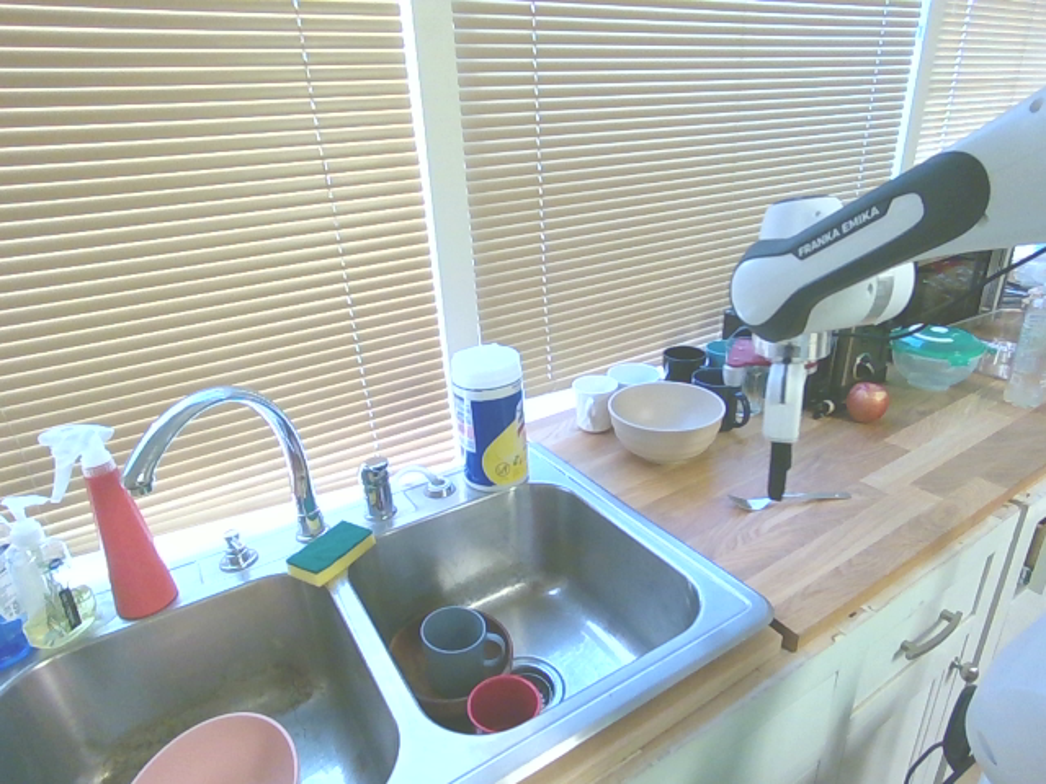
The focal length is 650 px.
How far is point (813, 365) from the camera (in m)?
0.742
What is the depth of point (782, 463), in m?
0.755
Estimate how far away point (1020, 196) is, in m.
0.416
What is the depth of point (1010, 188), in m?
0.418
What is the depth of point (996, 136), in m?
0.424
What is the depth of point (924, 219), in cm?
45.0
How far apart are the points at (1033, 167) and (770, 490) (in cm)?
45.7
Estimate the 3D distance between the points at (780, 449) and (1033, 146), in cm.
40.9
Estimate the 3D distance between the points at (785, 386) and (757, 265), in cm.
15.0
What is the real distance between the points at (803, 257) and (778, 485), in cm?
32.5
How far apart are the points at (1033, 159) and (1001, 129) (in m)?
0.032
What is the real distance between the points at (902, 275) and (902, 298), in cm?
2.3
